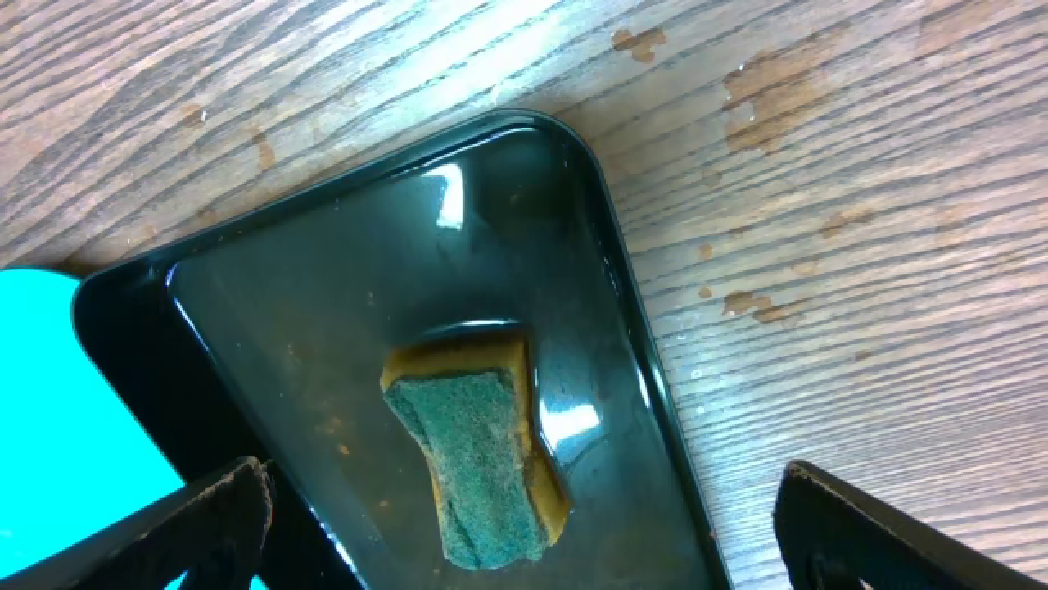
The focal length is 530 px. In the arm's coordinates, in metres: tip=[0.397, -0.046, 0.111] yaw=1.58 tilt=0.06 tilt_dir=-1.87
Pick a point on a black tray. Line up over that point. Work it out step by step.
Black tray: at (241, 326)
Going straight down, the gripper lands at: (539, 264)
Offset right in the image ≈ -0.124 m
Offset up in the image ≈ -0.032 m
Image right, in the arm's axes = (cos(yaw), sin(yaw)) = (cos(1.58), sin(1.58)) = (-0.009, 1.000)
Image up, in the arm's axes = (-sin(yaw), cos(yaw)) = (-1.000, -0.009)
Move = offset right * image right + offset up * image up = -0.124 * (-0.009, 1.000) + (-0.032) * (-1.000, -0.009) = (0.033, -0.124) m
New position = tip + move = (0.397, -0.046) + (0.033, -0.124) = (0.430, -0.170) m
Length of the move = sqrt(0.033^2 + (-0.124)^2) = 0.128 m
Already lined up (within 0.02 m)? 0.128 >= 0.02, so no
